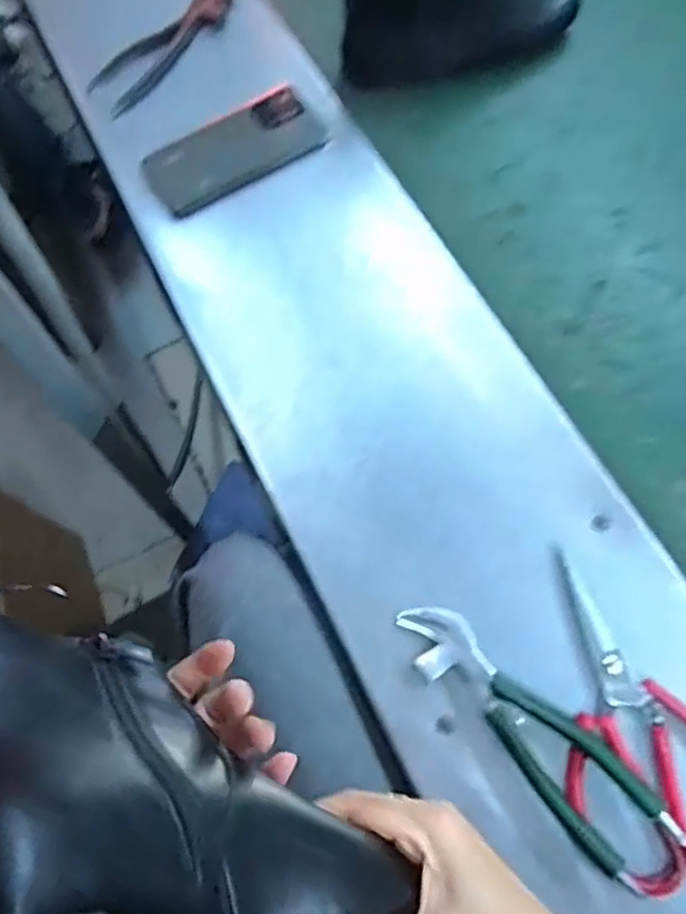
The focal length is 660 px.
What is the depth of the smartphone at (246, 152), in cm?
63.5
